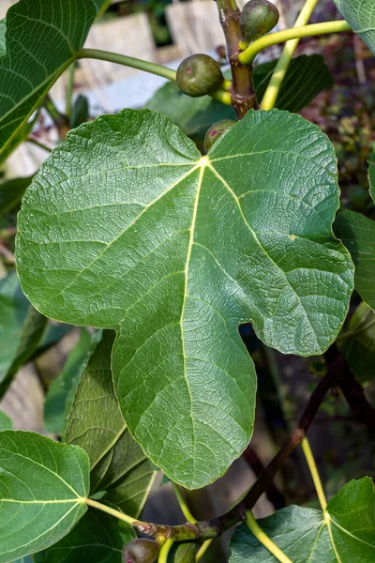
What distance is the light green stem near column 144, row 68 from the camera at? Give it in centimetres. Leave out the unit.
57.2
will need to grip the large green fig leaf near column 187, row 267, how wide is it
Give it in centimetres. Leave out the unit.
16.5
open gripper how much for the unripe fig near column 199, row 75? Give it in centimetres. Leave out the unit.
2.4
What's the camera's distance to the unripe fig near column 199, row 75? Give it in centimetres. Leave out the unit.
52.7
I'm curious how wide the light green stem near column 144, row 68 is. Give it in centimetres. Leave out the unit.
0.5
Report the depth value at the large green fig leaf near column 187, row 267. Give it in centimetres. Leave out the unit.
50.9
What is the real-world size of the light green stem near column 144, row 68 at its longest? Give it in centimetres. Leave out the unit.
9.2
